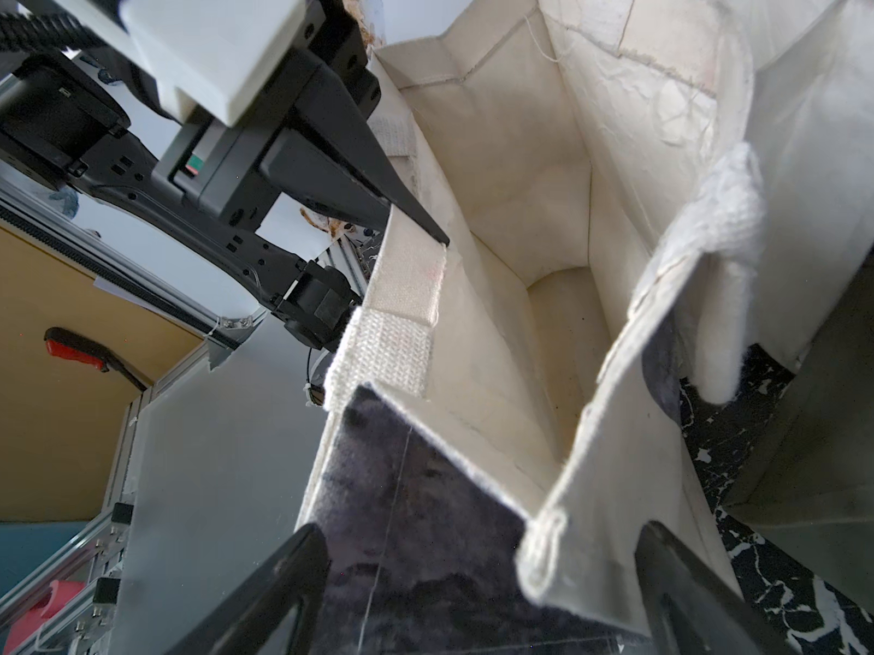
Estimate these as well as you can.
Find the distance between the canvas bag at <557, 126> and the camera.
Approx. 27.7 cm.
Which way should I jog the tool to line it up with the canvas bag at <557, 126>, left or right?
Right.
Up or down, in the image from the gripper's camera, to point the fingers at the canvas bag at <557, 126>?
Up.
